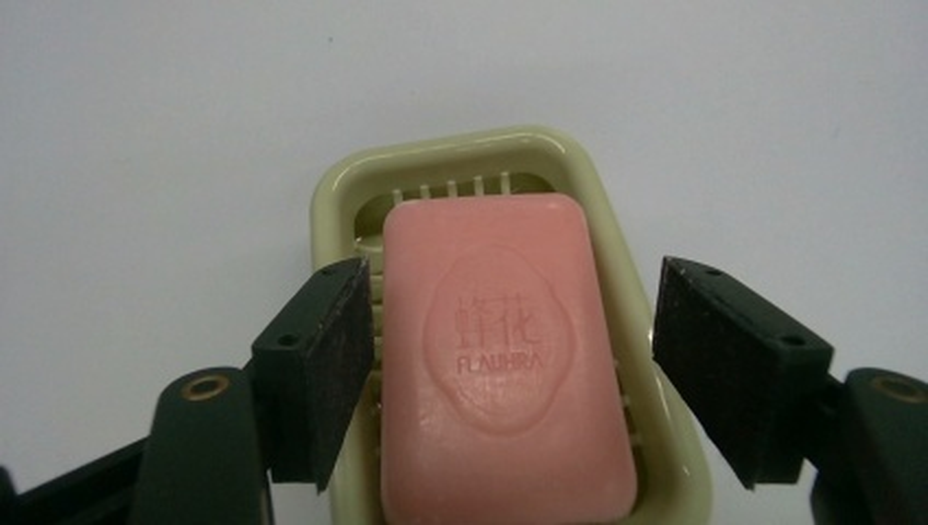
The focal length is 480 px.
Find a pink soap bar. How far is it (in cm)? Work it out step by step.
Pixel: (506, 451)
Edge pixels: (383, 361), (611, 357)
Size in the image = sqrt((611 - 383)^2 + (361 - 357)^2) = 228 px
Actual size: about 4.7 cm
Distance = focal length * actual size / size in the image = 480 * 4.7 / 228 = 9.9 cm
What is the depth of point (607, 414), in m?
0.094
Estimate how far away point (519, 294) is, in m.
0.109
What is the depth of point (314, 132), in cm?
18.5
